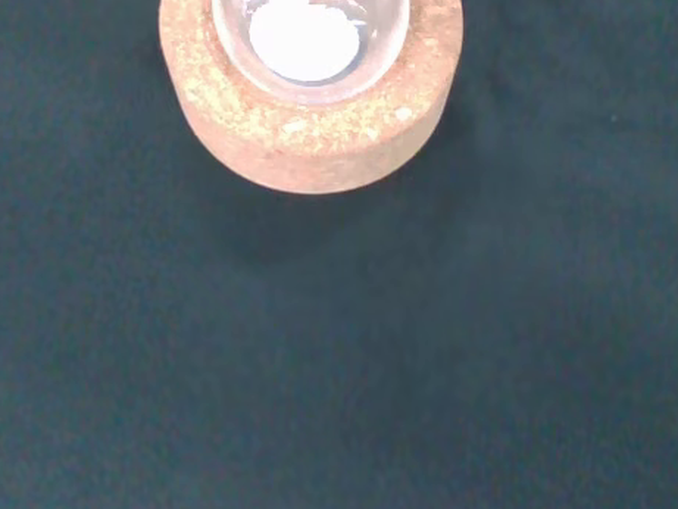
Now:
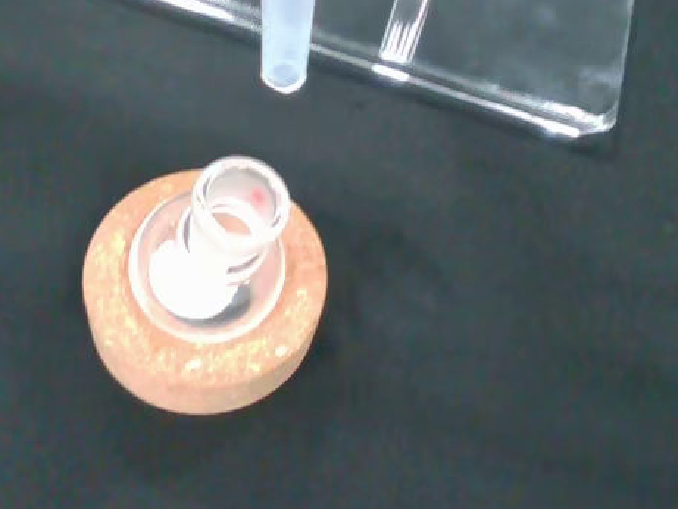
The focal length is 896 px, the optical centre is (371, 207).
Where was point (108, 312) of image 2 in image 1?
[190, 61]
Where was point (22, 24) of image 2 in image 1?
out of view
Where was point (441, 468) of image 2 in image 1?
[602, 266]
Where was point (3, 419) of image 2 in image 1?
[79, 191]
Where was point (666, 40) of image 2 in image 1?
out of view
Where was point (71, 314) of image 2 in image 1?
[153, 72]
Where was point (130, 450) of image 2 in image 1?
[225, 231]
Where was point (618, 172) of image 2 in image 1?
out of view
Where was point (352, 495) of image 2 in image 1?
[489, 292]
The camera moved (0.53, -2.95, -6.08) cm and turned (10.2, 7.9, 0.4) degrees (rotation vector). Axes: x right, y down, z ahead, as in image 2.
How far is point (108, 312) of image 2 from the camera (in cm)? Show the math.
Same point in image 1: (190, 61)
Lens distortion: small
Without the rotation = (190, 61) rotated by (-10.2, -7.9, -0.4) degrees = (59, 221)
Shift in y = 221 - 312 = -91 px
Pixels from centre = 221 - 207 = 14 px
Depth = (focal length * move down - pixels from centre * move ahead) / shift = (896 * (-2.95) - 14 * (-6.08)) / (-91) = (-2643.2 - (-85.12)) / (-91) = -2558.08 / (-91) = 28.1 cm
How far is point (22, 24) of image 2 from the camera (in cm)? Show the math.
Same point in image 1: out of view, so can't triangulate
Estimated depth ~ 36.6 cm
